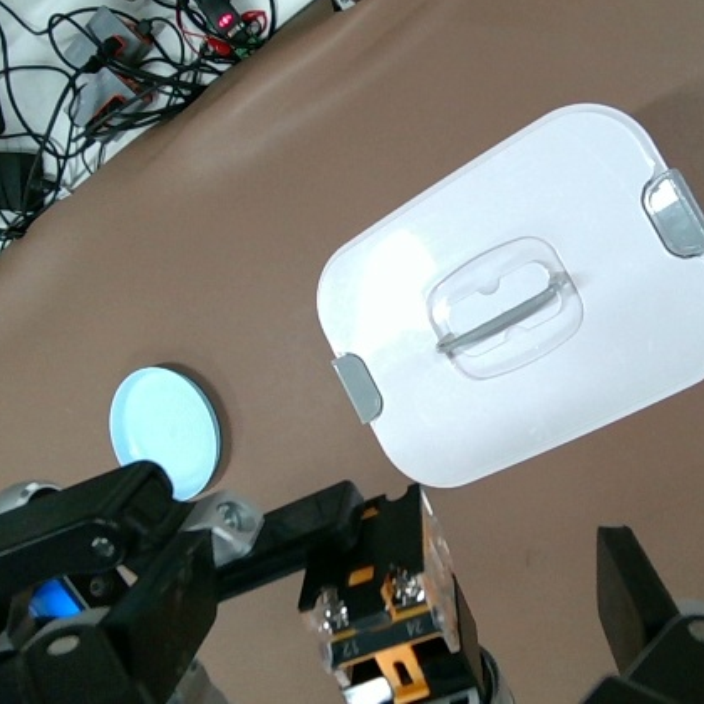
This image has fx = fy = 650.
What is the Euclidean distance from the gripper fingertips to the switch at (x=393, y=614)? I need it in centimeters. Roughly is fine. 4 centimeters.
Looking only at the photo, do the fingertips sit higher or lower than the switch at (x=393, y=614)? Higher.
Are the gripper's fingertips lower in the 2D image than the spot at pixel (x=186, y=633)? No.
